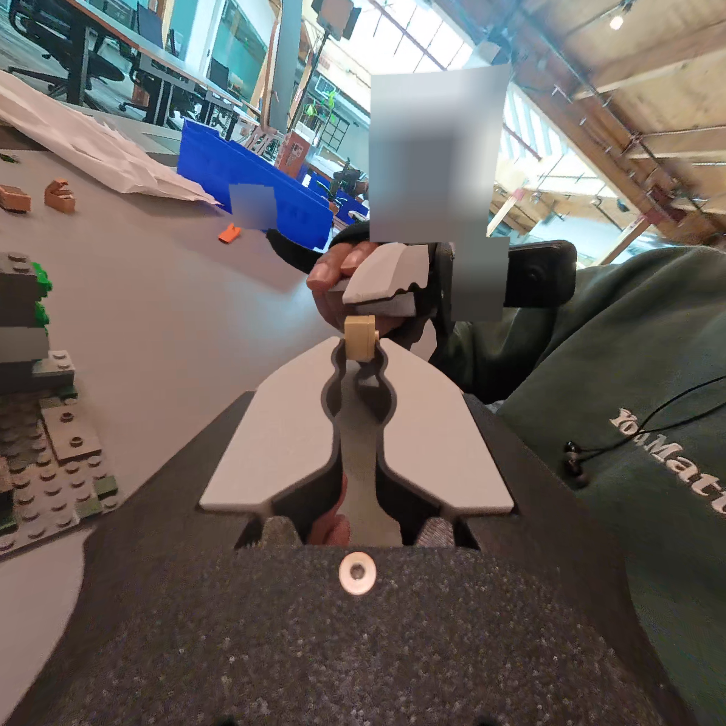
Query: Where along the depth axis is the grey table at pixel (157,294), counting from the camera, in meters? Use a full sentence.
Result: From the viewpoint of this photo, the grey table at pixel (157,294) is 0.280 meters away.
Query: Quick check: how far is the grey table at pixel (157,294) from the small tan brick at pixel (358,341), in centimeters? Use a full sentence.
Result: Measured point to point, the grey table at pixel (157,294) and the small tan brick at pixel (358,341) are 24.6 centimeters apart.
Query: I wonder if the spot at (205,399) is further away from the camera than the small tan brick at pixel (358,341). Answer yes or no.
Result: yes
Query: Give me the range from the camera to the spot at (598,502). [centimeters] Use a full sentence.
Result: Measured from the camera, the spot at (598,502) is 22.0 centimeters away.
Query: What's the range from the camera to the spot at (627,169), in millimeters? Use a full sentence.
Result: In camera coordinates, the spot at (627,169) has a depth of 4403 millimeters.
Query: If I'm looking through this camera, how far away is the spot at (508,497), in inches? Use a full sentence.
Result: From the lens, the spot at (508,497) is about 2.6 inches away.
